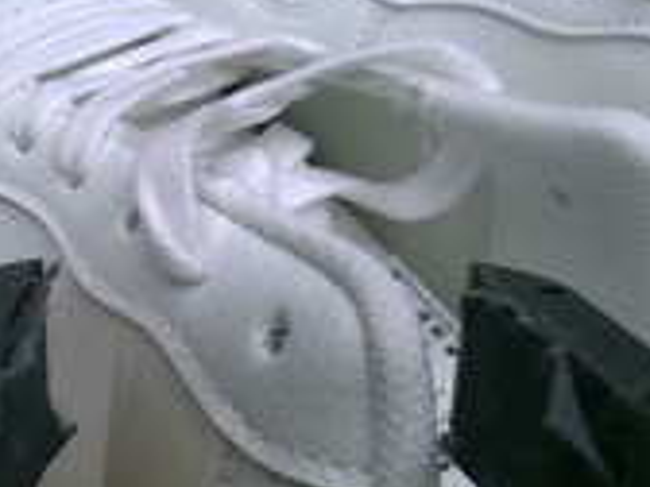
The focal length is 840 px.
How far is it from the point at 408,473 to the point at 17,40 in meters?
0.111

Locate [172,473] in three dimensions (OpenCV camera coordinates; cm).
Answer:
(-2.0, 3.0, 10.5)

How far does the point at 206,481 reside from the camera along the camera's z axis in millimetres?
102

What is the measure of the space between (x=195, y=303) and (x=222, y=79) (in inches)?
2.05

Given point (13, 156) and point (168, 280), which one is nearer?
point (168, 280)

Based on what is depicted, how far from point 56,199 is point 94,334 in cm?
2.3

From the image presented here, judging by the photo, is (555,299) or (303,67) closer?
(555,299)

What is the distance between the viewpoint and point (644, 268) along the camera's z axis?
0.127 meters

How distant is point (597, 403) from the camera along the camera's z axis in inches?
3.20

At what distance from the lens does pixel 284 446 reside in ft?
0.318

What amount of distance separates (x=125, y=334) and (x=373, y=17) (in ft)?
0.368

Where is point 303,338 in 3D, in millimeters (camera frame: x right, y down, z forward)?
(-3, 11, 98)

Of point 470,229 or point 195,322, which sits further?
point 470,229

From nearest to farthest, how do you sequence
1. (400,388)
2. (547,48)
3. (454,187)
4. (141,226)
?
(400,388) → (141,226) → (454,187) → (547,48)

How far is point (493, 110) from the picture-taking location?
0.425 feet

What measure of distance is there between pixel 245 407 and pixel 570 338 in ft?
0.121

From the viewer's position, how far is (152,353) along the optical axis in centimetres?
10.7

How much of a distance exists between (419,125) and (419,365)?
0.060 meters

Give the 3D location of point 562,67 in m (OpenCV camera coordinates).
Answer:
(0.045, -0.034, 0.174)

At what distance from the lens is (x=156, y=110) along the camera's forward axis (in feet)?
0.442

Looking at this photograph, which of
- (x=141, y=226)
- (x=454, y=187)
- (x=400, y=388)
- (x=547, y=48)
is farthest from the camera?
(x=547, y=48)

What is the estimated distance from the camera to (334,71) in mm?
138

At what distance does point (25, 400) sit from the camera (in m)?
0.080
